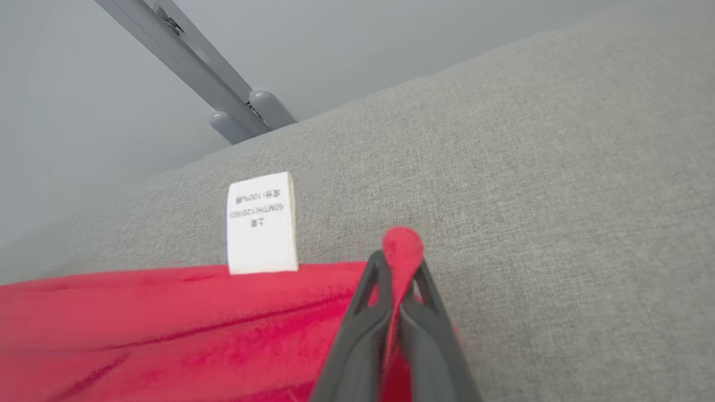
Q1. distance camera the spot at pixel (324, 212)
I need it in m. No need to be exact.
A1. Estimated at 0.21 m.

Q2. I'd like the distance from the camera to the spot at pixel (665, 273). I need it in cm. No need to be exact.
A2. 12 cm or so.

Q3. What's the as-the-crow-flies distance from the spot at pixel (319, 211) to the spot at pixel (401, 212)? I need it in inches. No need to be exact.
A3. 2 in or so.

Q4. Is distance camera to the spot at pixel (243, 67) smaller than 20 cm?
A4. no

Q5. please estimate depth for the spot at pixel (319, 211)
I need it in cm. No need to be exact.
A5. Looks like 21 cm.

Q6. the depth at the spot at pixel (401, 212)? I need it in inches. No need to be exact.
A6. 7 in from the camera.

